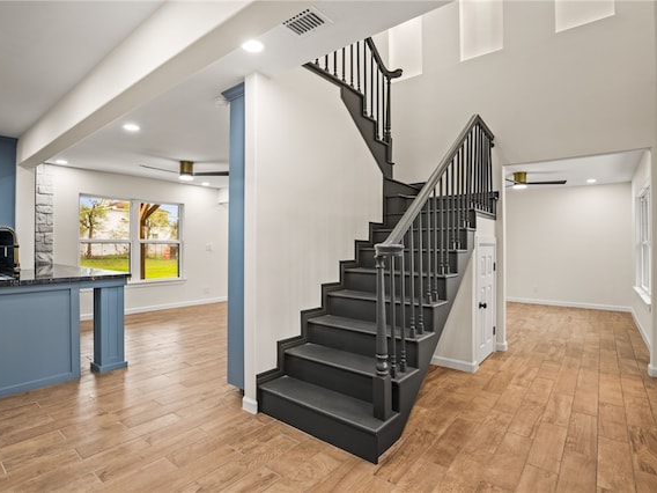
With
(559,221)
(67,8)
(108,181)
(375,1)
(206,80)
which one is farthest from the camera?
(559,221)

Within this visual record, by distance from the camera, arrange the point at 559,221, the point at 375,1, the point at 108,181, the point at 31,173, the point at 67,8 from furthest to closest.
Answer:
the point at 559,221, the point at 108,181, the point at 31,173, the point at 67,8, the point at 375,1

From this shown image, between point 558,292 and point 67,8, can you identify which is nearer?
point 67,8

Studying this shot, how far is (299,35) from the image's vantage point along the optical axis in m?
2.18

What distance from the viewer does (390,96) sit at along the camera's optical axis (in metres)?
5.01

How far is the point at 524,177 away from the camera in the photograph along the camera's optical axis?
599cm

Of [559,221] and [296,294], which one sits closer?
[296,294]

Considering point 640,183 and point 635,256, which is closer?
point 640,183

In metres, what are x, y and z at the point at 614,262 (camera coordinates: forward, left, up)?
(7.23, -5.50, -0.30)

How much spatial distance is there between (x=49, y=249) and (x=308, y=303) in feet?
14.9

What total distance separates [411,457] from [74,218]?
20.2ft

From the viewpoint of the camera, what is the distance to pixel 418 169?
16.7ft

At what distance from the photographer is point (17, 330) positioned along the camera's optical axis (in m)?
3.02

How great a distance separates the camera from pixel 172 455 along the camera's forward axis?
216 cm

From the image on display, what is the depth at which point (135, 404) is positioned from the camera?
284cm

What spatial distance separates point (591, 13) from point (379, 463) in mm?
5167

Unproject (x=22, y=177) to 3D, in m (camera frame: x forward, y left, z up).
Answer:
(4.64, 3.99, 0.89)

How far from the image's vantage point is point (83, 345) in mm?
4503

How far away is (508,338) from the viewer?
16.9 feet

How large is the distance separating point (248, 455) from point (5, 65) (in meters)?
3.44

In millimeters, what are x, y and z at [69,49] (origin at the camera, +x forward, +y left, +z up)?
(2625, 1898, 1446)

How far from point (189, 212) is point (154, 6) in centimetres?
559

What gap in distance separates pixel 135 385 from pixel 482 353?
3491 mm
